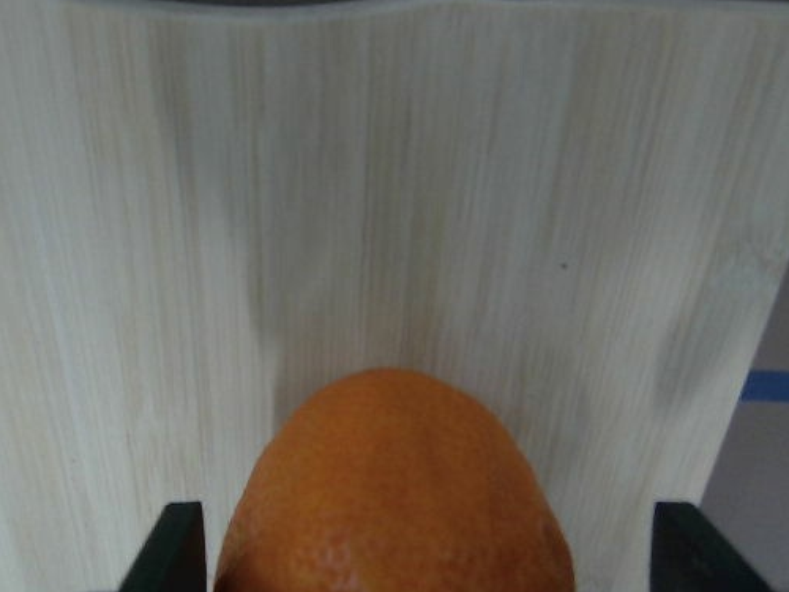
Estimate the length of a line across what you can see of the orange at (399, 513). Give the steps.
Physical span ~ 6.5 cm
Endpoints: (235, 513), (551, 513)
Span in the image = 551 - 235 = 316 px
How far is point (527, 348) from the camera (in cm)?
17.2
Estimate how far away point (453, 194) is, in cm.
15.5
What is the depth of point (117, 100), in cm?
14.9
